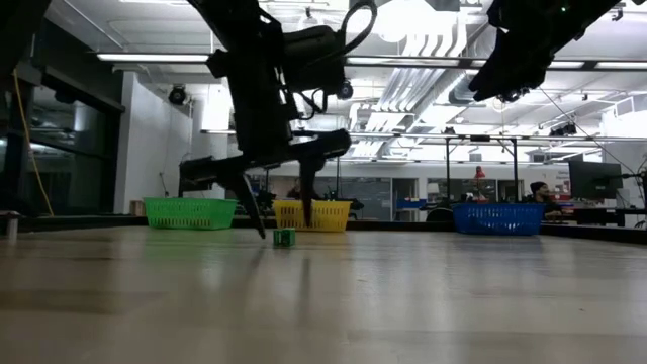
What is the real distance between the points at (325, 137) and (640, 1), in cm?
42.2
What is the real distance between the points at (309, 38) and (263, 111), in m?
0.13
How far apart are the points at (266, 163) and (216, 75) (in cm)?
12.9
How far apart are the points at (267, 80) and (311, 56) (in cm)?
5.6
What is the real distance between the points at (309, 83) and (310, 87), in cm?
0.8
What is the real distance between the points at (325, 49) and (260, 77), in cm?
7.8
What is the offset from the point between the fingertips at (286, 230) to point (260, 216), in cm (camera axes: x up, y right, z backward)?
1.5, -2.8, 0.8
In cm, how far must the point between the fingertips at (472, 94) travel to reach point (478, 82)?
3.5
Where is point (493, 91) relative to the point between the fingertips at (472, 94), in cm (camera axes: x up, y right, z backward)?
0.7, 3.6, -0.9
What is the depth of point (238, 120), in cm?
29.7
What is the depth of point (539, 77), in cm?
48.5
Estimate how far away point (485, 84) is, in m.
0.44
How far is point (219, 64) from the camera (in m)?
0.38
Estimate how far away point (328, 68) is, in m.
0.37
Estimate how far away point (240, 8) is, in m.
0.36
